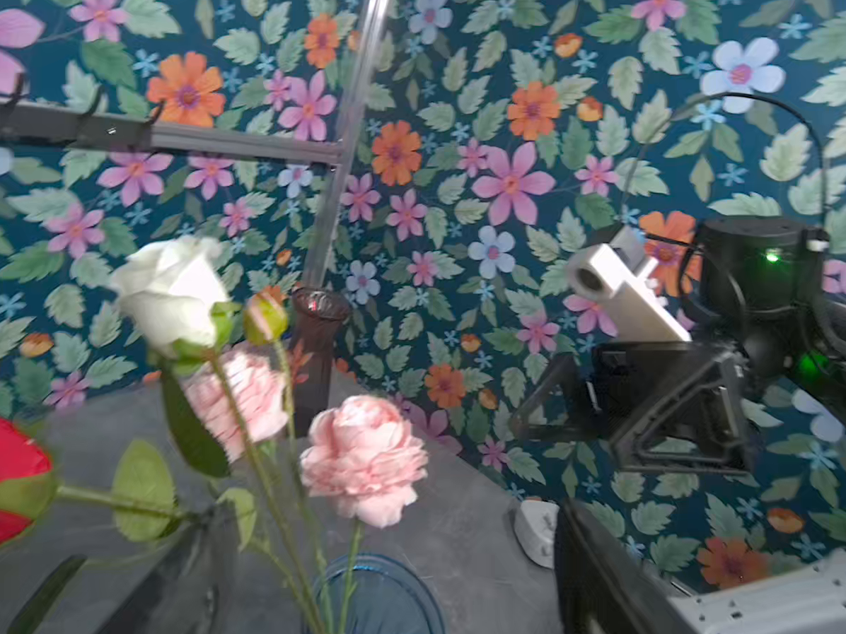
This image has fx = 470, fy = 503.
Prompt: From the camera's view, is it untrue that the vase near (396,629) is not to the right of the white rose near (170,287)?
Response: Yes

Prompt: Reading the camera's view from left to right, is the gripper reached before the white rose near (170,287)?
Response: No

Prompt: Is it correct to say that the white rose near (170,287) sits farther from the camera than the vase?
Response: No

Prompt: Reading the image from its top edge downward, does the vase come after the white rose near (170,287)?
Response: Yes

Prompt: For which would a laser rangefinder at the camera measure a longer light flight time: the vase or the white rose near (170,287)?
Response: The vase

